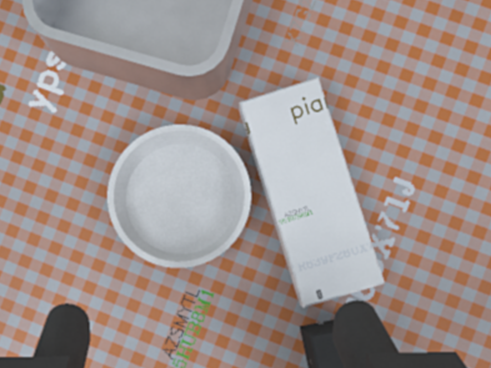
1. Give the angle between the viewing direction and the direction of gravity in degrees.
8
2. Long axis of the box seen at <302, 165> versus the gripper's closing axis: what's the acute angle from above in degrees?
74
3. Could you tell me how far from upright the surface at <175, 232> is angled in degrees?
90
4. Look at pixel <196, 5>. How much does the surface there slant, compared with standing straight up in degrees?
90
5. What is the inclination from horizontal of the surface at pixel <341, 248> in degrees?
0
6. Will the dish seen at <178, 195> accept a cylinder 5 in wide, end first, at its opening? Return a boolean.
False
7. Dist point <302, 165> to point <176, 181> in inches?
2
